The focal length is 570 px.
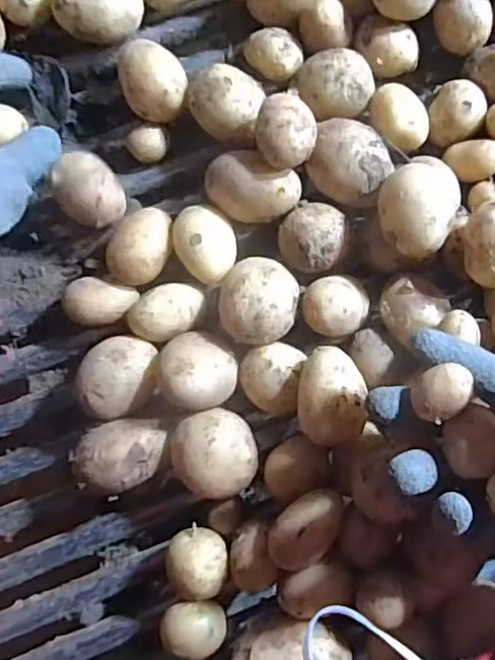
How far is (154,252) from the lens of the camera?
14.89 inches

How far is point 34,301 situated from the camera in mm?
425

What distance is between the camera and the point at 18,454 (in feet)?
1.375

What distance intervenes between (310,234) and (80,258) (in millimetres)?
165

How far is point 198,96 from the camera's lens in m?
0.382

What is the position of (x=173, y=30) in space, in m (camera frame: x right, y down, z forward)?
(-0.045, -0.213, 0.426)

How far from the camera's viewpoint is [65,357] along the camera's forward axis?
0.422m

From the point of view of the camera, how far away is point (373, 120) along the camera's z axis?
375mm

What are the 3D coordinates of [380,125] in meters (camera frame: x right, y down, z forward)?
(0.092, -0.136, 0.367)

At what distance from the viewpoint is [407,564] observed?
0.332m

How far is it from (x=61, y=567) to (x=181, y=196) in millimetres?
260

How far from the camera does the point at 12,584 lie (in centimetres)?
41.4

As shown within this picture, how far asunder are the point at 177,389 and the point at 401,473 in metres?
0.142

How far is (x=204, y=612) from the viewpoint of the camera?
36.2 cm

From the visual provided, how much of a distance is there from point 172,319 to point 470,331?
0.599ft

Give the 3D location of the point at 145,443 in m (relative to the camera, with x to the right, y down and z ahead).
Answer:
(-0.055, 0.069, 0.370)
